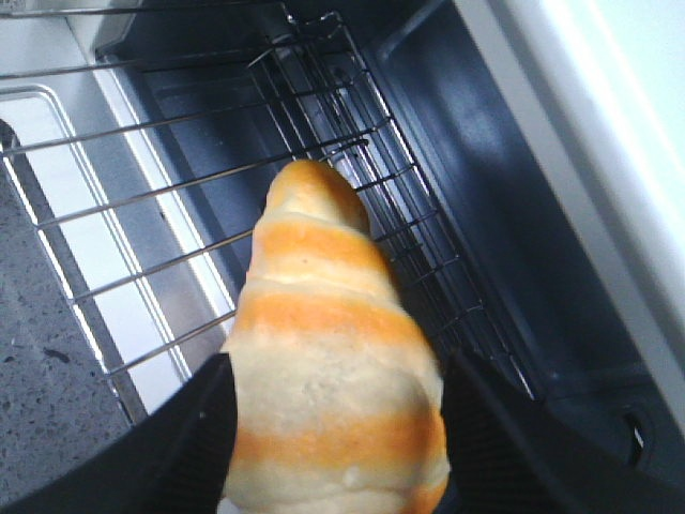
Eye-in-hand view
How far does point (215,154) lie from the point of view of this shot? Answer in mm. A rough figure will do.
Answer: Approx. 243 mm.
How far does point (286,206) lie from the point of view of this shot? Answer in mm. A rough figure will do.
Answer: Approx. 178 mm.
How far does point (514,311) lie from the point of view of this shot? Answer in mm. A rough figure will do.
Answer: Approx. 316 mm.
